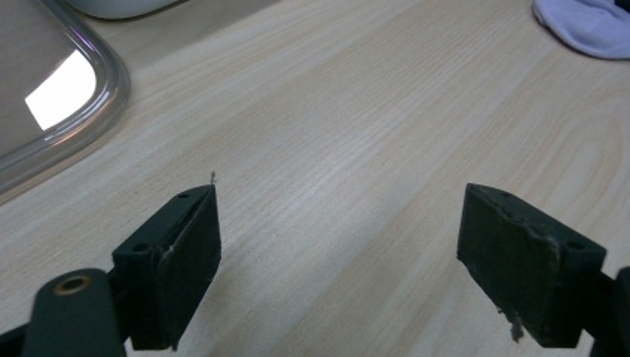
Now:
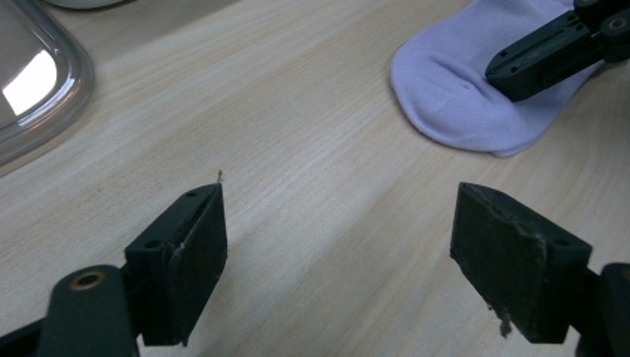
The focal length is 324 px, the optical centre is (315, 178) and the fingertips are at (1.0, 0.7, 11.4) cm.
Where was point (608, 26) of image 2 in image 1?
out of view
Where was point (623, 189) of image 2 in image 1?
out of view
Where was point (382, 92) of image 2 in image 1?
[409, 96]
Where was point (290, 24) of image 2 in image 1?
[314, 30]
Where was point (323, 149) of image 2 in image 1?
[351, 152]
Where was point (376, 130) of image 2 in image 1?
[403, 133]
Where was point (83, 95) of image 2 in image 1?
[119, 103]
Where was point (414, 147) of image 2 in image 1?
[442, 150]
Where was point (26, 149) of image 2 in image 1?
[66, 154]
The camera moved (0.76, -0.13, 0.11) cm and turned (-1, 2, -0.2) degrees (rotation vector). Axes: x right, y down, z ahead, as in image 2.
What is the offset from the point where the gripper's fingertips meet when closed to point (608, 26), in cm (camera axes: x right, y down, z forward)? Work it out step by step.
Same point in image 1: out of view, so can't triangulate
Depth by eye ≈ 12.9 cm
Right of the camera = (x - centre x) * depth / focal length = (608 - 315) * 12.9 / 324 = 11.7 cm
Down from the camera = (y - centre y) * depth / focal length = (26 - 178) * 12.9 / 324 = -6.1 cm
Offset = (right, down, depth) - fingertips = (11.7, -6.1, 12.9) - (1.0, 0.7, 11.4) = (10.7, -6.8, 1.5) cm
Would the fingertips close on that exact spot? no
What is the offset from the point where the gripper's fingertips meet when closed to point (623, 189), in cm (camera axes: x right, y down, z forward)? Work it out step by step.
Same point in image 1: out of view, so can't triangulate
Depth by eye ≈ 16.0 cm
Right of the camera ≈ 15.4 cm
Down from the camera ≈ 0.5 cm
Offset = (right, down, depth) - fingertips = (15.4, 0.5, 16.0) - (1.0, 0.7, 11.4) = (14.4, -0.2, 4.6) cm
Would the fingertips close on that exact spot? no
